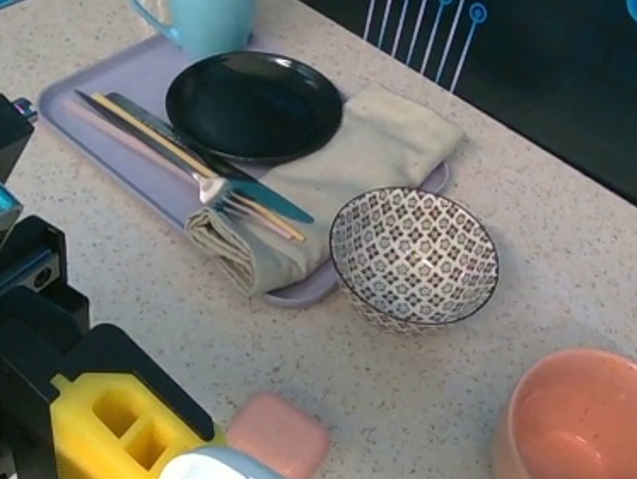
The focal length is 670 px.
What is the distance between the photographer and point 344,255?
0.474 meters

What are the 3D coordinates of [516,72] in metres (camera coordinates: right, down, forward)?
(0.182, -0.152, 0.618)

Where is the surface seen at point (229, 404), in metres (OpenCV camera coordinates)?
(-0.057, 0.107, 0.431)

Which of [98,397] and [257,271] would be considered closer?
[98,397]

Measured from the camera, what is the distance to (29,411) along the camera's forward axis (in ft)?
0.511

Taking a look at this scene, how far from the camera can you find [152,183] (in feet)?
1.774

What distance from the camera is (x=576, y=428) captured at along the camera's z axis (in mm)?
427

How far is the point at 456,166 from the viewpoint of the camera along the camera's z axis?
23.77 inches

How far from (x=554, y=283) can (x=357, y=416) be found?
20.5cm

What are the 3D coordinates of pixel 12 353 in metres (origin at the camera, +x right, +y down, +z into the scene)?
(-0.068, 0.026, 0.151)

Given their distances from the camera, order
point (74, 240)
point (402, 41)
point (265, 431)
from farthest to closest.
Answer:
1. point (402, 41)
2. point (74, 240)
3. point (265, 431)

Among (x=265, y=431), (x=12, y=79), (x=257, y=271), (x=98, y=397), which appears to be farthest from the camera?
(x=12, y=79)

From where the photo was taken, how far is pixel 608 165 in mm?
602

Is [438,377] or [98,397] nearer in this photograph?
[98,397]

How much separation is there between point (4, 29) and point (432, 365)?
1.660 ft

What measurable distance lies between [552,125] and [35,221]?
538mm

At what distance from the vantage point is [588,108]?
58.8cm

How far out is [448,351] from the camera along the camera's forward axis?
0.475 m

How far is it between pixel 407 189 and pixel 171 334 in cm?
19.6

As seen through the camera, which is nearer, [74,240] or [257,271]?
[257,271]

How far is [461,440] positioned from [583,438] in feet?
0.267

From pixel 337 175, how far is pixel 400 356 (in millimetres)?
161

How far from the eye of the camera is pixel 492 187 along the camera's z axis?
591 mm
